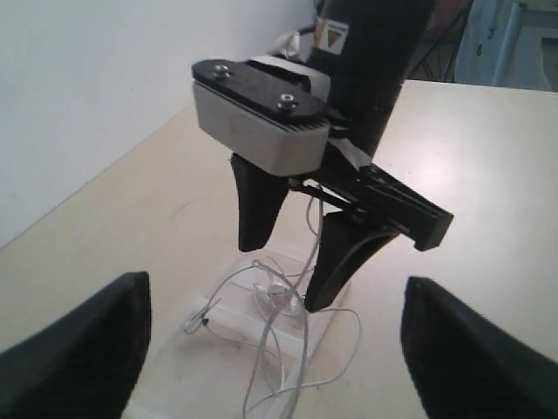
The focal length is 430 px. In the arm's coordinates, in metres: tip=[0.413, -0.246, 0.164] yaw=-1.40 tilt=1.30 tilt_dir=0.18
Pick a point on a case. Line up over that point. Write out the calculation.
Case: at (200, 367)
Where the gripper would land: below the picture
Error right in the picture ≈ -0.068 m
Error up in the picture ≈ 0.105 m
Picture right, in the arm's axes = (cos(yaw), sin(yaw)) = (cos(-1.40), sin(-1.40)) = (0.170, -0.985)
Picture up, in the arm's axes = (-sin(yaw), cos(yaw)) = (0.985, 0.170)
Move = error right * picture right + error up * picture up = -0.068 * (0.170, -0.985) + 0.105 * (0.985, 0.170) = (0.092, 0.085) m
Goal = tip + move = (0.413, -0.246) + (0.092, 0.085) = (0.505, -0.161) m
Length of the move = sqrt(0.092^2 + 0.085^2) = 0.125 m
Lined up before the move (within 0.02 m)? 0.125 >= 0.02, so no
